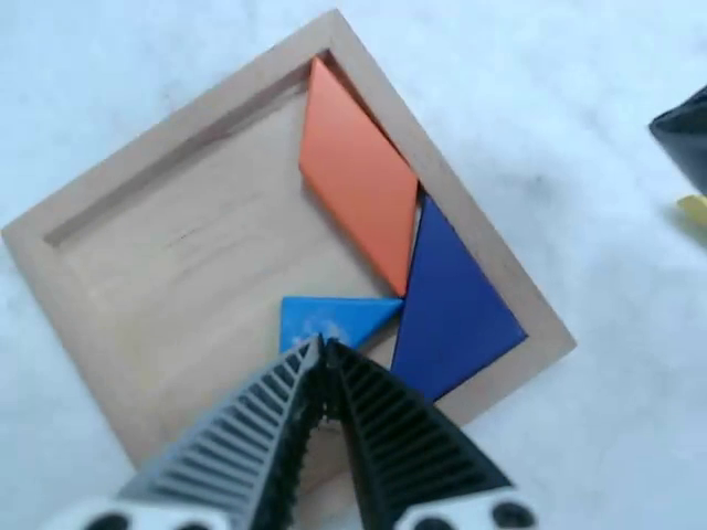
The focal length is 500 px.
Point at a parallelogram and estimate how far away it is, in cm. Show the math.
Position in the image: (359, 182)
Endpoints: (324, 205), (394, 148)
Span in pixels = sqrt((394 - 324)^2 + (205 - 148)^2) = 90 px
True span ≈ 2.6 cm
Distance from the camera = focal length * true span / span in pixels = 500 * 2.6 / 90 = 14.4 cm
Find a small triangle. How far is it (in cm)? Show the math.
Position in the image: (331, 320)
Endpoints: (280, 324), (386, 324)
Span in pixels = 386 - 280 = 106 px
True span ≈ 3.0 cm
Distance from the camera = focal length * true span / span in pixels = 500 * 3.0 / 106 = 14.2 cm
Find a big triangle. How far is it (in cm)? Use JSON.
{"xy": [453, 298], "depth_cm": 13.8}
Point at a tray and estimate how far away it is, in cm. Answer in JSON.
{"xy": [188, 255], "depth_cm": 15.3}
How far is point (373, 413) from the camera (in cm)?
9.6
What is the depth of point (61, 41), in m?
0.165
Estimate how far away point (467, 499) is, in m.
0.073
